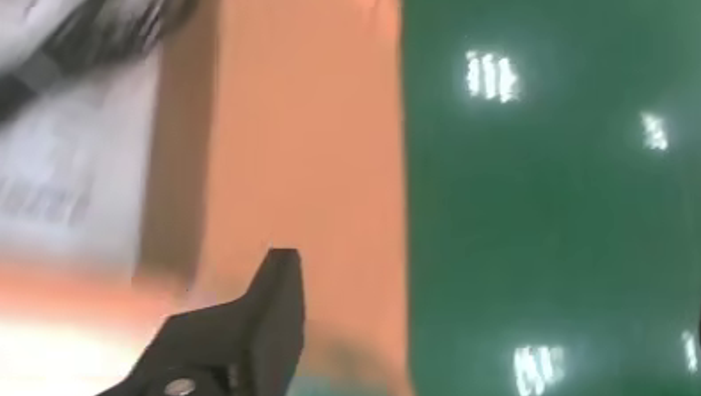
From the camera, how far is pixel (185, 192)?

Maybe 32.1cm.

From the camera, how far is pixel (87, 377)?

Maybe 29.8cm.

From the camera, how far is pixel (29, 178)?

Maybe 31.0cm.

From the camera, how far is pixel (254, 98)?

Maybe 34.5cm.

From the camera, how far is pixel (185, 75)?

Maybe 34.3cm.

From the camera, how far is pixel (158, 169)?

Maybe 33.0cm.

